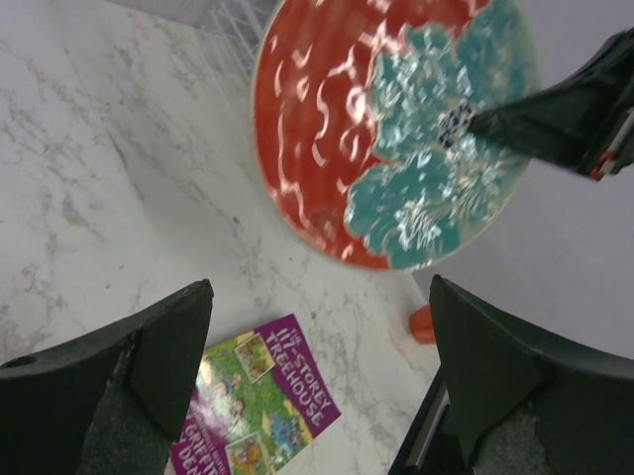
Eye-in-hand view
Camera depth of the glossy plate located at (370, 86) relative to the purple book located at (263, 403): closer.
Sliding the glossy plate located at (370, 86) over to the purple book located at (263, 403) would move it in the image in this vertical direction: down.
Measured against the glossy plate located at (370, 86), the purple book located at (263, 403) falls to the left in the image.
